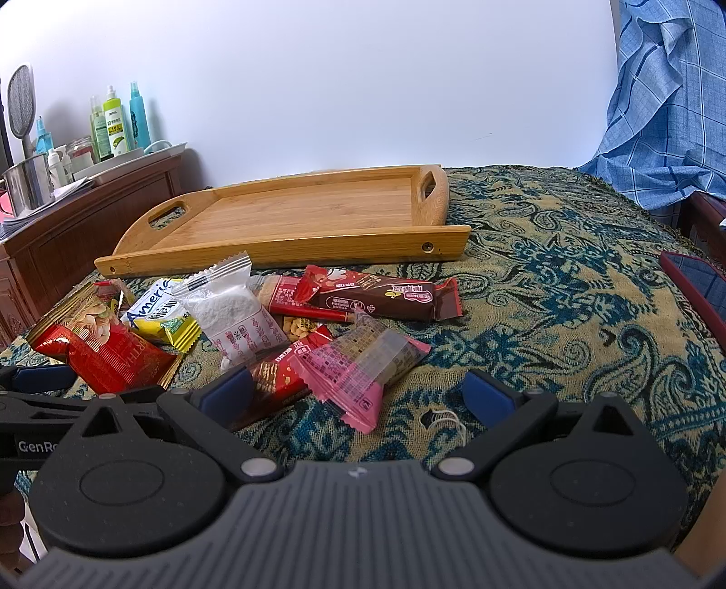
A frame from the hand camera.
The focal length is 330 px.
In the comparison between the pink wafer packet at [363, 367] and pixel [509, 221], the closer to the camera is the pink wafer packet at [363, 367].
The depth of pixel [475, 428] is 5.3 inches.
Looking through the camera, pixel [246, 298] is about 6.5 inches away.
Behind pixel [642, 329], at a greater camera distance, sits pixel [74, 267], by 9.1 inches.
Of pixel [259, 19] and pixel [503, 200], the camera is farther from pixel [259, 19].
